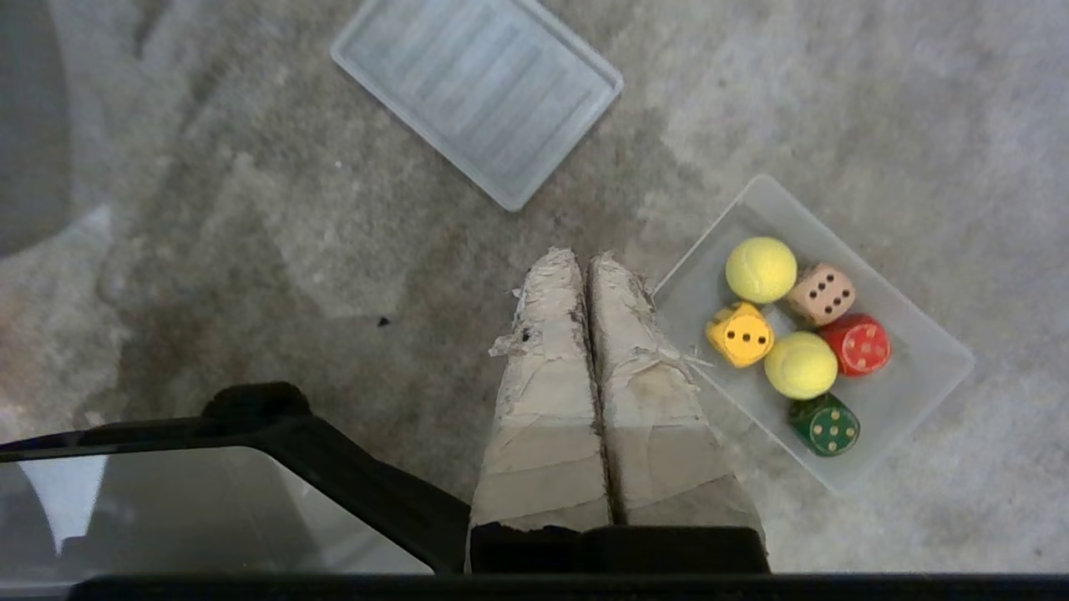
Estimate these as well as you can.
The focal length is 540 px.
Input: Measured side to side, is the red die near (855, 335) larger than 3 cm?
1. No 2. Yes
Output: 2
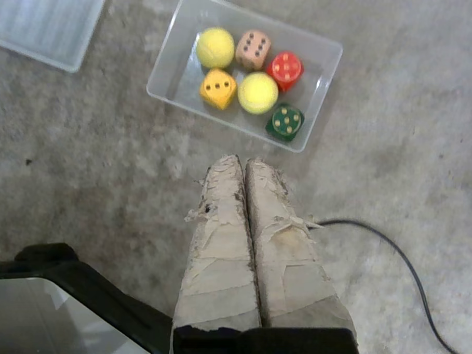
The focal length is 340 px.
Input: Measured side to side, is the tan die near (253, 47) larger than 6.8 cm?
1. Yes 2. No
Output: 2
